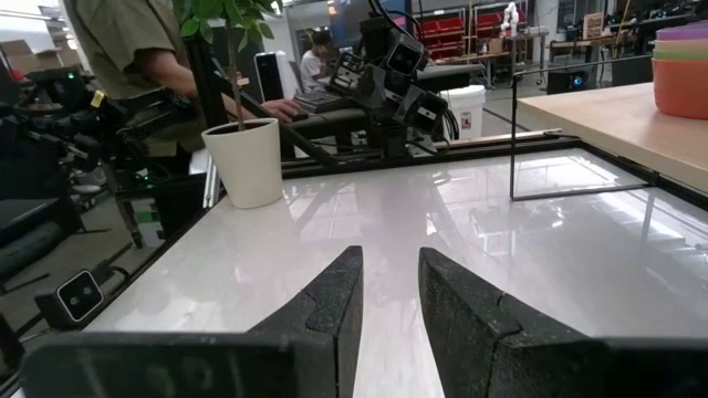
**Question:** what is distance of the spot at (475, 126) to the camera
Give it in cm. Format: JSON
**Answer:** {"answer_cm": 328.6}

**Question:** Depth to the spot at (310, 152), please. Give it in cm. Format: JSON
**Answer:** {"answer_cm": 78.6}

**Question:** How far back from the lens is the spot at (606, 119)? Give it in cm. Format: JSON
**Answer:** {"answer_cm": 33.3}

